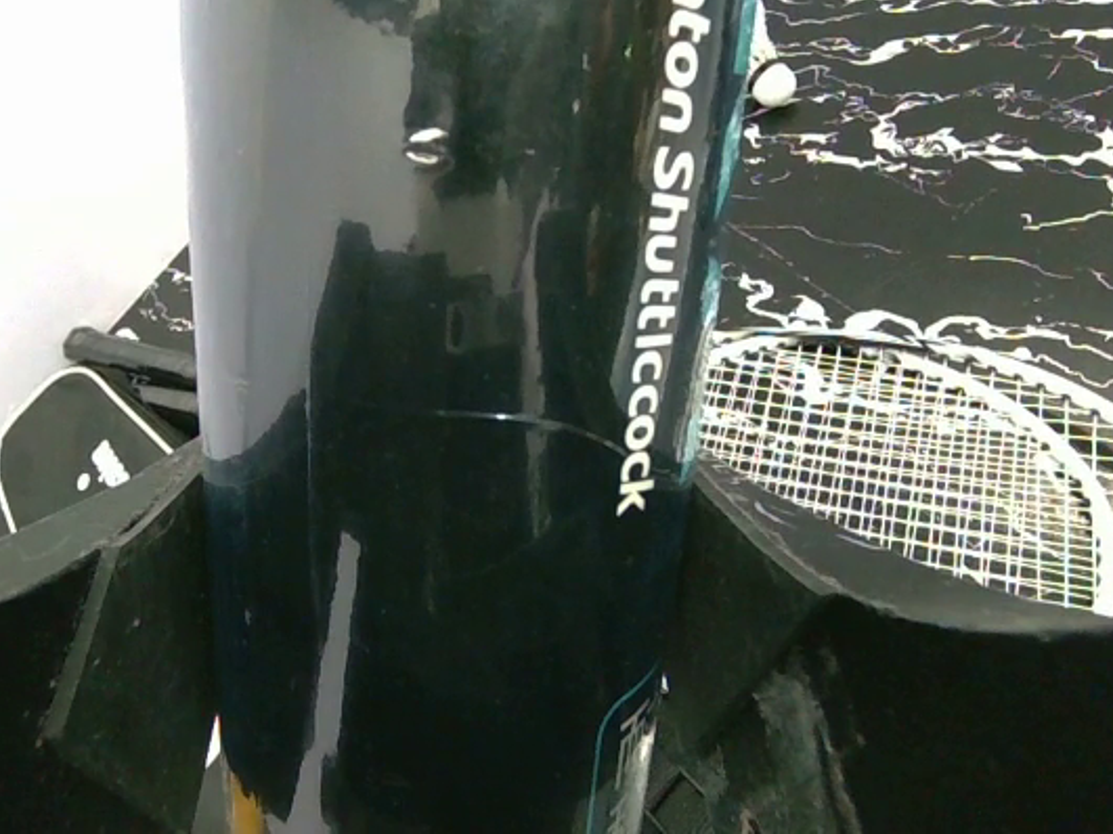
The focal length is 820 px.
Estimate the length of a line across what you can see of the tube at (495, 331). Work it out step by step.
Real size ~ 5.8 cm
Edge pixels: (198, 331), (707, 331)
Apparent size = 707 - 198 = 509 px
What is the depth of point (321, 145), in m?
0.077
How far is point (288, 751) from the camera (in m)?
0.099
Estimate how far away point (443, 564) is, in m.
0.086
